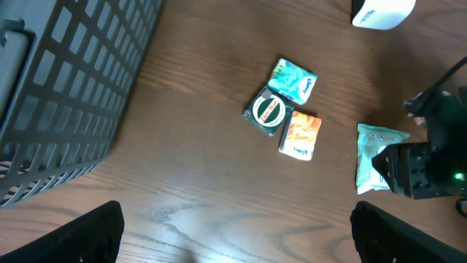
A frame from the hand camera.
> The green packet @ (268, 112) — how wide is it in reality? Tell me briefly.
Just about 6.4 cm.
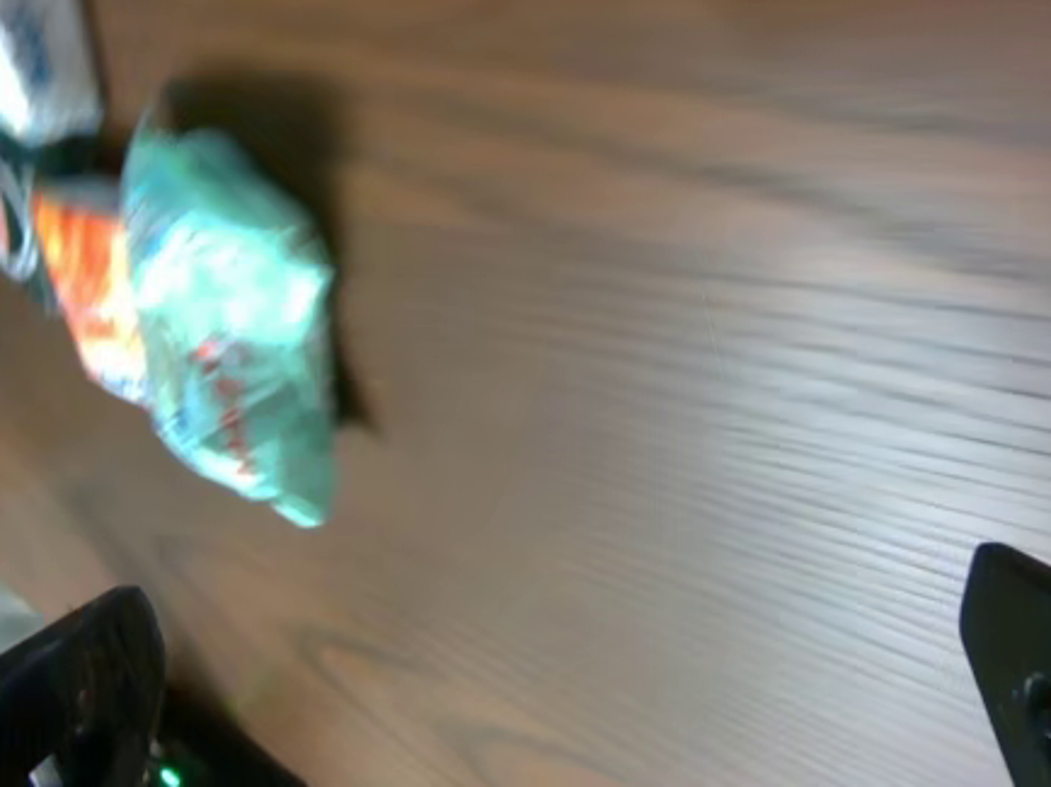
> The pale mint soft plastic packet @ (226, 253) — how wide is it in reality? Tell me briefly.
Just about 5.4 cm.
